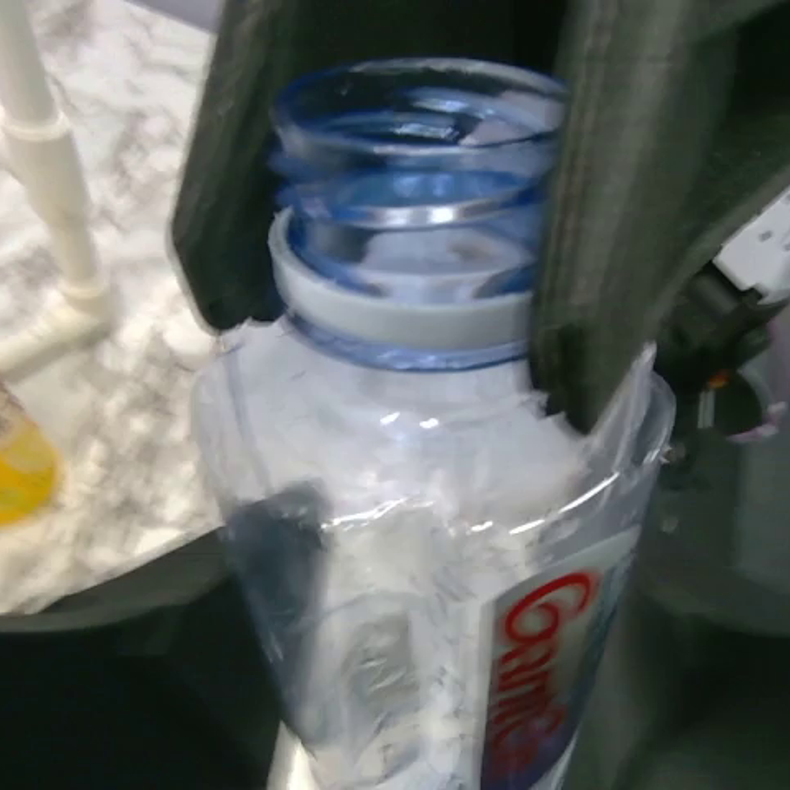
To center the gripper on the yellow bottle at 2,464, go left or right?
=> To line up with the yellow bottle at 2,464, the gripper must shift left.
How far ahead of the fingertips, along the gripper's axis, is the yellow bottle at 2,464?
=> Measured along the approach axis, the fingertips are short of the yellow bottle at 2,464 by 12 cm.
